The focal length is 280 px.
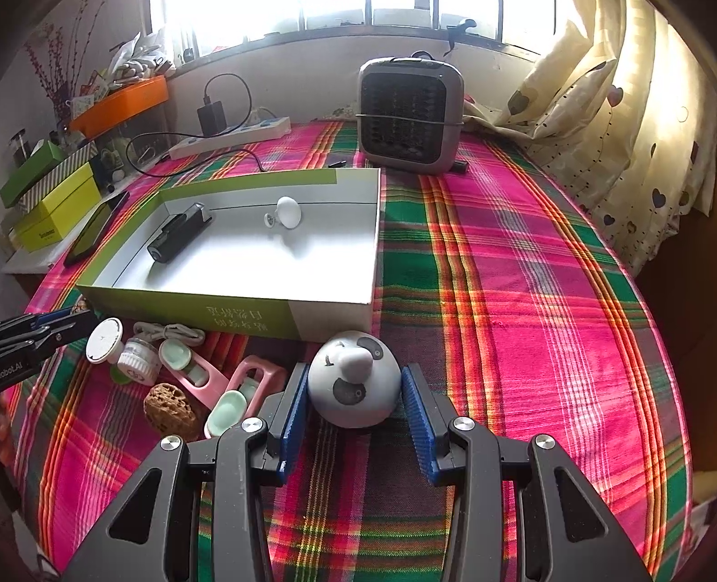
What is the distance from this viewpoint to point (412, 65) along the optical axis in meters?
0.21

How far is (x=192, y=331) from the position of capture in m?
0.14

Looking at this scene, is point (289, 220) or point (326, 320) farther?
point (289, 220)

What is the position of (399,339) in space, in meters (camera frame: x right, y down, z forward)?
(0.023, 0.027, 0.151)

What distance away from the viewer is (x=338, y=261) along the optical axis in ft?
0.63

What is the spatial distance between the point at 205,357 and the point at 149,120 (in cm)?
69.0

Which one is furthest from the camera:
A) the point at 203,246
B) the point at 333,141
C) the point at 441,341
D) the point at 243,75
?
the point at 243,75

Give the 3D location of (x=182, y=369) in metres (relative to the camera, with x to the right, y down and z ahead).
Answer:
(-0.088, 0.038, 0.116)

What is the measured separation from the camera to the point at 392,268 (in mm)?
188

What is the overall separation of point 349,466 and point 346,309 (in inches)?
2.81

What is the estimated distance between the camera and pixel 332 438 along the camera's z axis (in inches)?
4.53

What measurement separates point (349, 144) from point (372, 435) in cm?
38.6

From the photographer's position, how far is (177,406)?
10.0cm

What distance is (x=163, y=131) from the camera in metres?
0.51

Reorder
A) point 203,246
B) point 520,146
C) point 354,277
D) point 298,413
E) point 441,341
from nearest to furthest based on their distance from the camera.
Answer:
point 298,413
point 441,341
point 354,277
point 203,246
point 520,146

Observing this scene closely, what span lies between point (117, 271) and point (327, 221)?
0.21 metres

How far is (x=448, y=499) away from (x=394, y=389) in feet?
0.19

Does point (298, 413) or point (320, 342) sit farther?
point (320, 342)

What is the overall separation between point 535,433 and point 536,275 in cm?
12.1

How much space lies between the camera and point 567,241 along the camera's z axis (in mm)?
214

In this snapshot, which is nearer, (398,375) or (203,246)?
(398,375)

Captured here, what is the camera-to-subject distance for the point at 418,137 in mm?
257

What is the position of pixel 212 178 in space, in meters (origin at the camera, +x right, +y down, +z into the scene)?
(-0.196, -0.154, 0.319)
